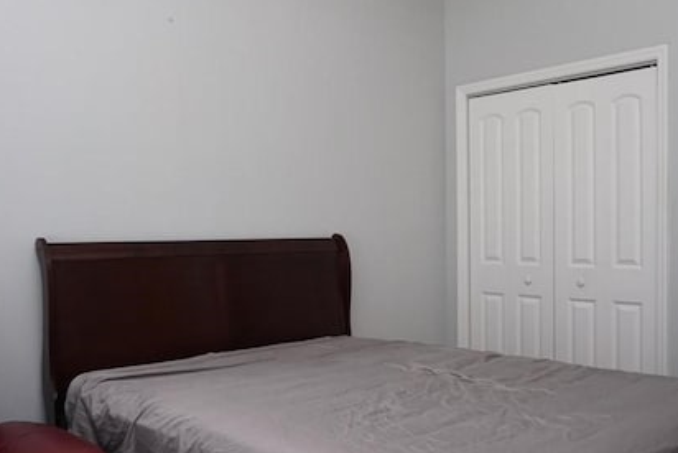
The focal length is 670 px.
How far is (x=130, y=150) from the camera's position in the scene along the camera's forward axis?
286cm

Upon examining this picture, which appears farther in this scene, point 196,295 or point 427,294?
point 427,294

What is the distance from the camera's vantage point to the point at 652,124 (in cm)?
331

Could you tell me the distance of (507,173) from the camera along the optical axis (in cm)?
392

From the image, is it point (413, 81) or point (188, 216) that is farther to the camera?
point (413, 81)

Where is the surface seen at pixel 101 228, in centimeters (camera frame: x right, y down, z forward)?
(-96, 1, 275)

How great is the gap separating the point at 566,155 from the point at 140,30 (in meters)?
2.23

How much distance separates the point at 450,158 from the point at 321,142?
100cm

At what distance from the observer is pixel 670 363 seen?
320 cm

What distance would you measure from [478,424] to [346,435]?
1.19 feet

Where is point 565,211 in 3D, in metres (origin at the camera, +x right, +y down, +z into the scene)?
(1.23, -0.08, 3.63)

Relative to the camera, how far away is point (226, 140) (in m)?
3.18

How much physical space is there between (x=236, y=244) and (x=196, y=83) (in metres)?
0.74

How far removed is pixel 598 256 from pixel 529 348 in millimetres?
681

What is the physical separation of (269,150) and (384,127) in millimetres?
853

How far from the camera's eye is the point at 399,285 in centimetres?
397

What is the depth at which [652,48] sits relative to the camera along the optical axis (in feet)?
10.8

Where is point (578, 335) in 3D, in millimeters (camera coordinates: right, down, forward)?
(1297, 588, 3580)

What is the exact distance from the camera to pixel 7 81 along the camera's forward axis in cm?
254

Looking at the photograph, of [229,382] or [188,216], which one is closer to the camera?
[229,382]

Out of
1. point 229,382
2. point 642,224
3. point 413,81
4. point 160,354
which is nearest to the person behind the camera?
point 229,382

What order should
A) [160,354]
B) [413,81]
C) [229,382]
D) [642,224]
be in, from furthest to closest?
[413,81], [642,224], [160,354], [229,382]

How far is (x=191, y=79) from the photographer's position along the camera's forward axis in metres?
3.07
